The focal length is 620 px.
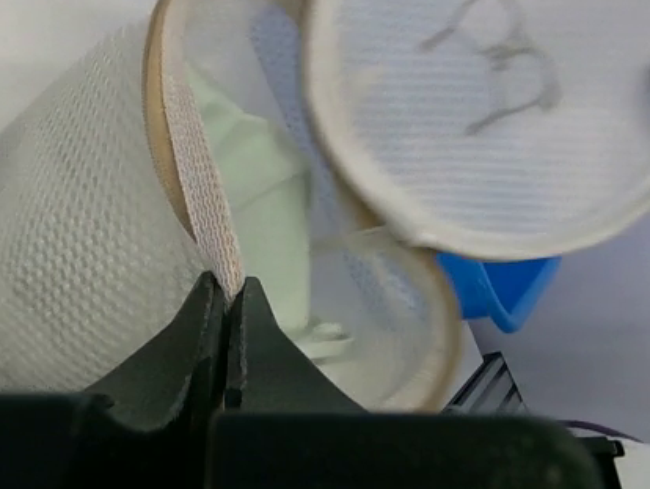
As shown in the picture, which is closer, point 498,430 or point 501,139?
point 498,430

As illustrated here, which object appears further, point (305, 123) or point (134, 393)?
point (305, 123)

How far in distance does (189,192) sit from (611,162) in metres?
0.166

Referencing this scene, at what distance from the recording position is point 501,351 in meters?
0.833

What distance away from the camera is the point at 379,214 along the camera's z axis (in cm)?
22.6

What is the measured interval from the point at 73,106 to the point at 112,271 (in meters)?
0.055

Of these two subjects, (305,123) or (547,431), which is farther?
(305,123)

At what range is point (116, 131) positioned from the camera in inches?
6.41

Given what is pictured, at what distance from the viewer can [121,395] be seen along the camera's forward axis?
75 millimetres

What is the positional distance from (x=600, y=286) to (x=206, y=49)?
0.678 m

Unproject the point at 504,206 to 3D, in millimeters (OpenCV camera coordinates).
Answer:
(65, -14, 230)

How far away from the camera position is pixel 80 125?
0.171 m

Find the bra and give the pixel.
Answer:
(269, 187)

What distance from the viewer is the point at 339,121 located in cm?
21.9

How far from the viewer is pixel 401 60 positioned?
0.729 feet

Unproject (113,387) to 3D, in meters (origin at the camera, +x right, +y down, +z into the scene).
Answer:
(-0.028, 0.019, 0.079)

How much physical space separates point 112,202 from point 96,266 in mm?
18

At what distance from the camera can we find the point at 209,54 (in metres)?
0.201
